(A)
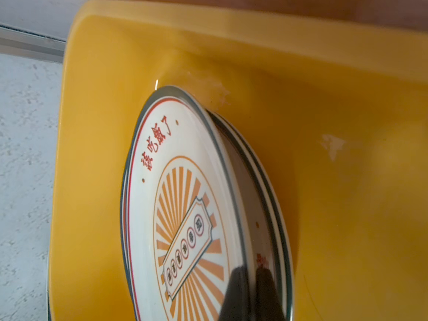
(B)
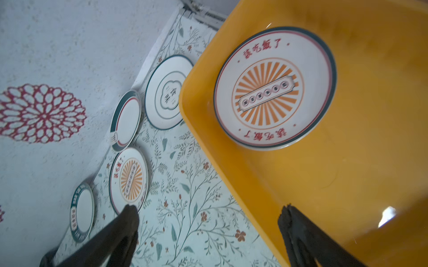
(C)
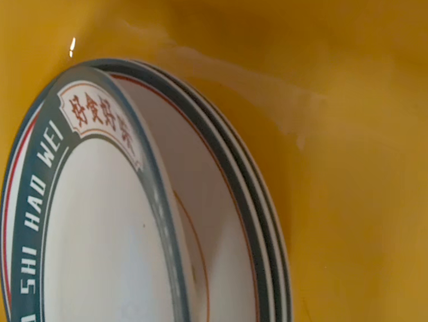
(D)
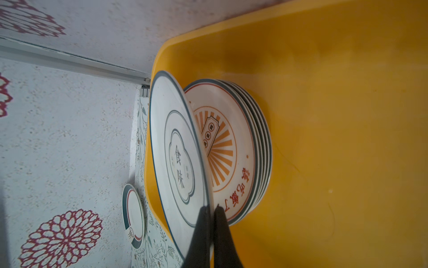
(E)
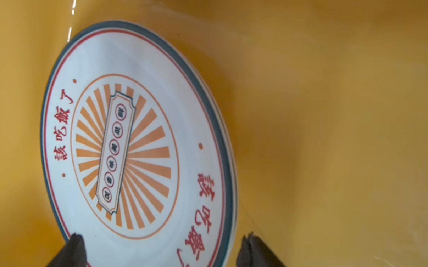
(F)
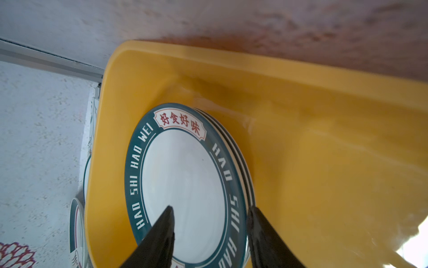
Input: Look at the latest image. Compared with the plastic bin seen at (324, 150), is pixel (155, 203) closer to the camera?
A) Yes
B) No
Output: B
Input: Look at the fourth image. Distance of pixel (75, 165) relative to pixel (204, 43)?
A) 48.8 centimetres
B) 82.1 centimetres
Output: A
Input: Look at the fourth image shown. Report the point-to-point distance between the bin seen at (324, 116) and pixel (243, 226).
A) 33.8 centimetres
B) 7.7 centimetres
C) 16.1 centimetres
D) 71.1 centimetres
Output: C
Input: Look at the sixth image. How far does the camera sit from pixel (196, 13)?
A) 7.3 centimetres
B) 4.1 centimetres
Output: A
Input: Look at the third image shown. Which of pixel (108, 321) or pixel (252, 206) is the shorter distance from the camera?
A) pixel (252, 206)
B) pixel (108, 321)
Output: A
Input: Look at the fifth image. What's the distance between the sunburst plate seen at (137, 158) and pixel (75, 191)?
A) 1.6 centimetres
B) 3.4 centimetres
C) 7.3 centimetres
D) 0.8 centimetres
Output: C
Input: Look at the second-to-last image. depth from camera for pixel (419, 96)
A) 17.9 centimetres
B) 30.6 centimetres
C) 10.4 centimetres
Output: C
